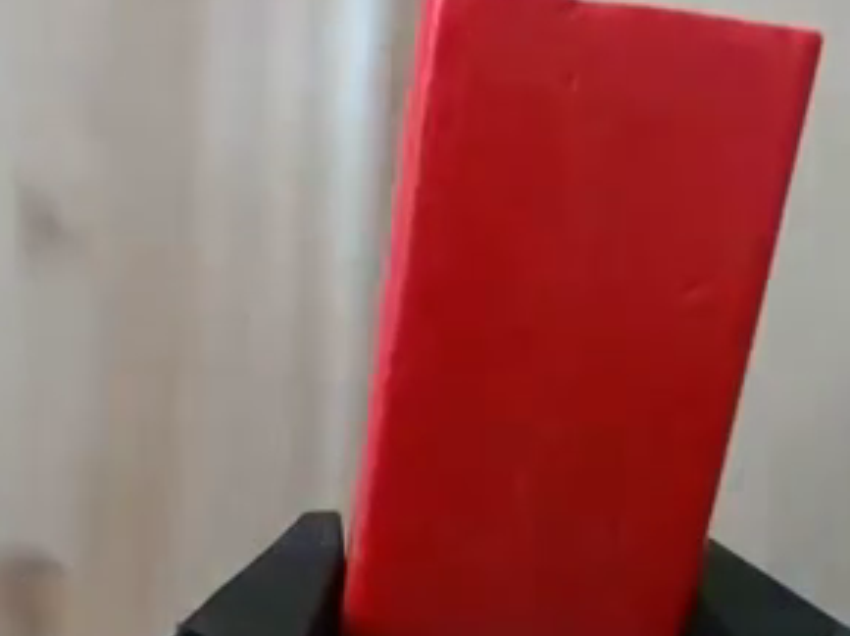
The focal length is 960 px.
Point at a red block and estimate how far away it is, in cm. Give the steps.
Pixel: (604, 125)
Edge pixels: (380, 341), (735, 394)
Size in the image = sqrt((735 - 380)**2 + (394 - 341)**2) = 359 px
Real size ~ 2.7 cm
Depth = focal length * real size / size in the image = 960 * 2.7 / 359 = 7.2 cm
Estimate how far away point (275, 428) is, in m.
0.150
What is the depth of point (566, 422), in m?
0.073
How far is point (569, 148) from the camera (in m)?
0.068
